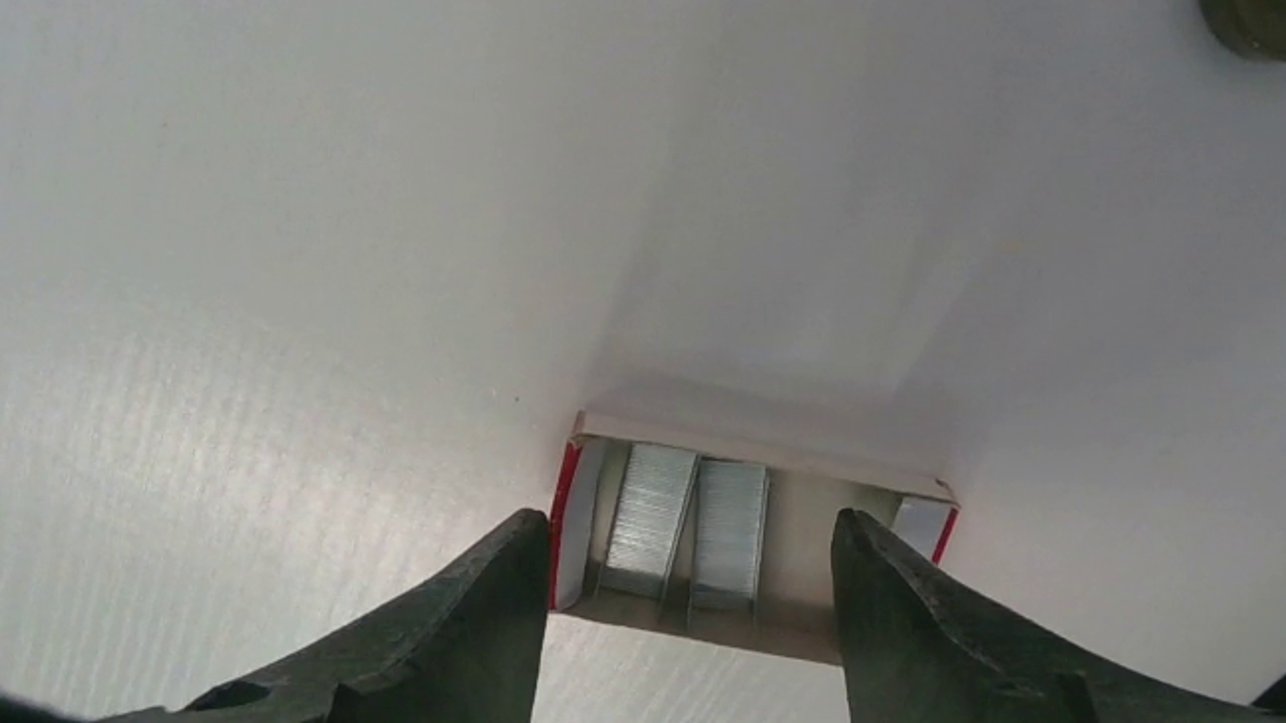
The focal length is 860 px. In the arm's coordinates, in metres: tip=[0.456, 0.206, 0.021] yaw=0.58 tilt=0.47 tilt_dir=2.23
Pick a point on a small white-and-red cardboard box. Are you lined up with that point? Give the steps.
Small white-and-red cardboard box: at (694, 515)
Where the gripper would land: (690, 500)
Gap right in the image ≈ 0.001 m
Gap up in the image ≈ -0.003 m
Image right, in the arm's axes = (cos(yaw), sin(yaw)) = (cos(0.58), sin(0.58)) = (0.836, 0.548)
Image up, in the arm's axes = (-sin(yaw), cos(yaw)) = (-0.548, 0.836)
Move = gap right × image right + gap up × image up = 0.001 × (0.836, 0.548) + (-0.003) × (-0.548, 0.836) = (0.002, -0.002) m
New position = tip + move = (0.456, 0.206) + (0.002, -0.002) = (0.458, 0.204) m
Length of the move = √(0.002² + (-0.002)²) = 0.003 m
Lined up (within 0.02 m)? 0.003 < 0.02, so yes
